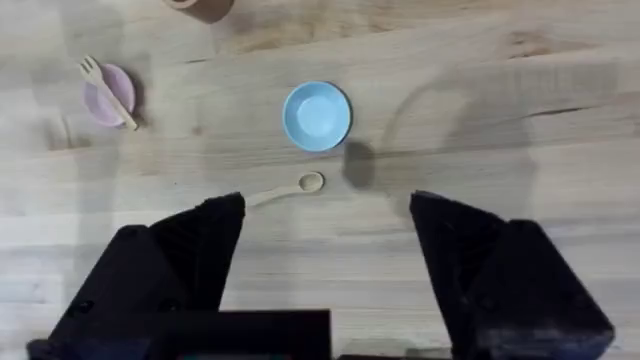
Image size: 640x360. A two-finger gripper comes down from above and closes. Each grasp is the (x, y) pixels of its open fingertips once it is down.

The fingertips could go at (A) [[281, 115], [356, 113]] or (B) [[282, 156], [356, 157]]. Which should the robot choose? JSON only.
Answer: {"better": "A", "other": "slips"}

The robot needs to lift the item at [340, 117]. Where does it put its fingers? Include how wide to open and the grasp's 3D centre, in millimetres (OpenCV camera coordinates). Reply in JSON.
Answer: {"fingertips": [[317, 156], [319, 77]], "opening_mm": 90, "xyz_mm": [-7, -66, 421]}

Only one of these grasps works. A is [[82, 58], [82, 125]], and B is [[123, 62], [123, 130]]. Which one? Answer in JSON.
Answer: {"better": "B", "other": "slips"}

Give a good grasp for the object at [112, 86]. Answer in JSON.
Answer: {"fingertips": [[116, 60], [116, 130]]}

